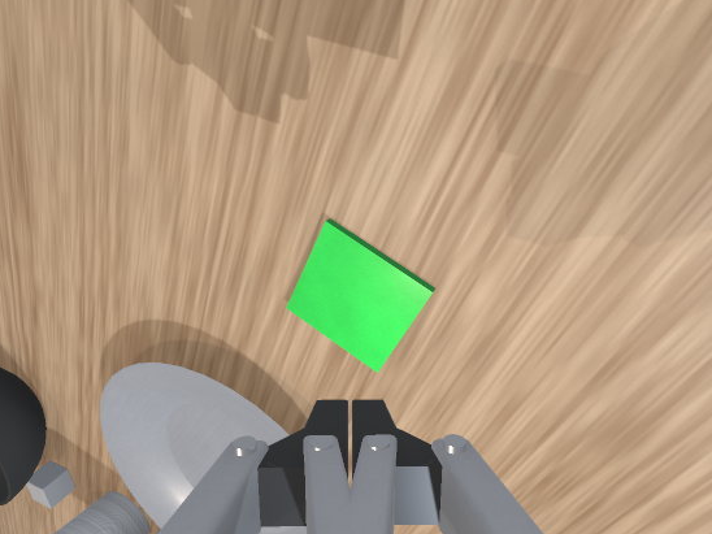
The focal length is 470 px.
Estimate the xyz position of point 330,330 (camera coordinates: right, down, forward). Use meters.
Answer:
(-0.013, 0.032, 0.237)

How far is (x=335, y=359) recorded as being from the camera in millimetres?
249

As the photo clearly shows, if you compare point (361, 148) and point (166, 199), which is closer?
point (361, 148)

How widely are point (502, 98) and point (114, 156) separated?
20.4 centimetres

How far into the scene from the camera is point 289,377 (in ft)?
0.888

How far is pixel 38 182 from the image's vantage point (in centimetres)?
29.6

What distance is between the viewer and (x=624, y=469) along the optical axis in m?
0.203

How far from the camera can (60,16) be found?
0.770 feet

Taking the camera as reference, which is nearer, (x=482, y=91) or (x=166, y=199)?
(x=482, y=91)

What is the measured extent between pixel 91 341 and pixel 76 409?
0.323ft

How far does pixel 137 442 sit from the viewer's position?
13.82 inches

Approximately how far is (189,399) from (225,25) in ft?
0.748

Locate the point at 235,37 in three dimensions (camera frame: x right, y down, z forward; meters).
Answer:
(-0.050, -0.096, 0.199)

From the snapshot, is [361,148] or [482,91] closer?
[482,91]

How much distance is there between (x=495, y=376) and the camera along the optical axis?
0.212 metres

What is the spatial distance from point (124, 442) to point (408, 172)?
302 mm

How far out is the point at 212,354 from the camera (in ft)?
0.958
